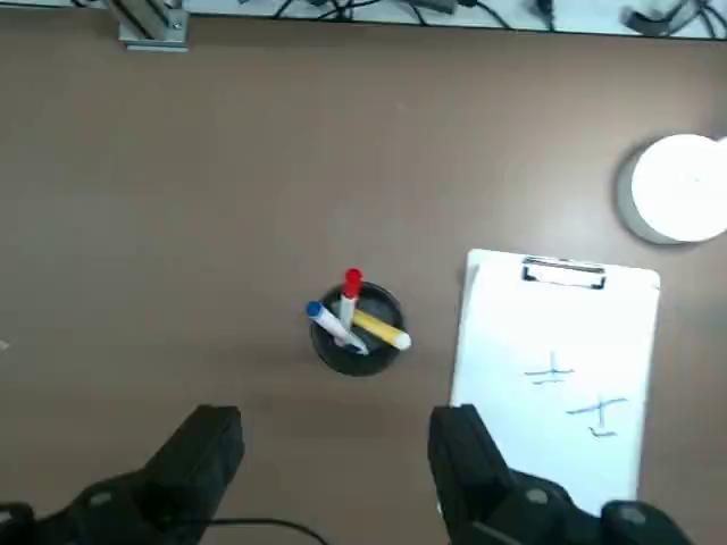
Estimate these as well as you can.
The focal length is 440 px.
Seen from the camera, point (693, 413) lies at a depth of 19.7 in.
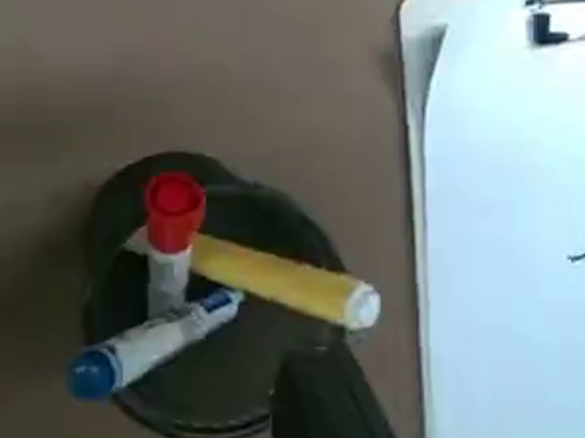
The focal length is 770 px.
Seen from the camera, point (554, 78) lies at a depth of 15.0 in.
